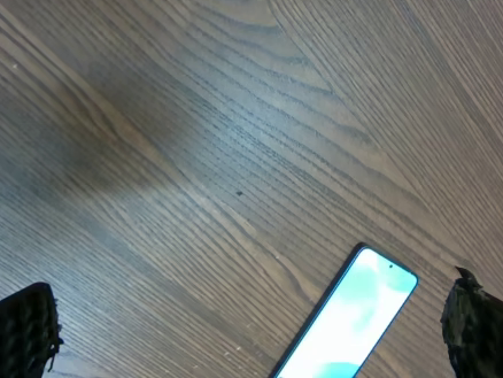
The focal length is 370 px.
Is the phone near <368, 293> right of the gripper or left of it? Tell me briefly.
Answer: To line up with the phone near <368, 293>, the gripper must shift right.
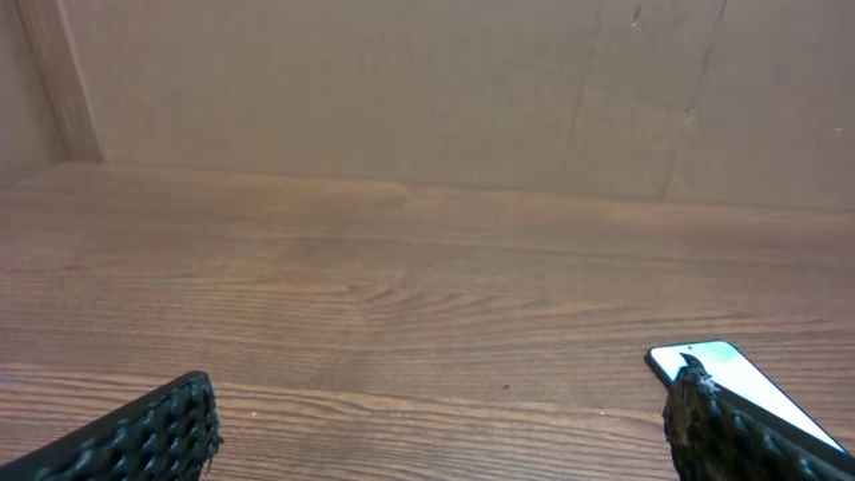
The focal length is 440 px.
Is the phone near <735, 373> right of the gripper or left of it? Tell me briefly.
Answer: To line up with the phone near <735, 373>, the gripper must shift right.
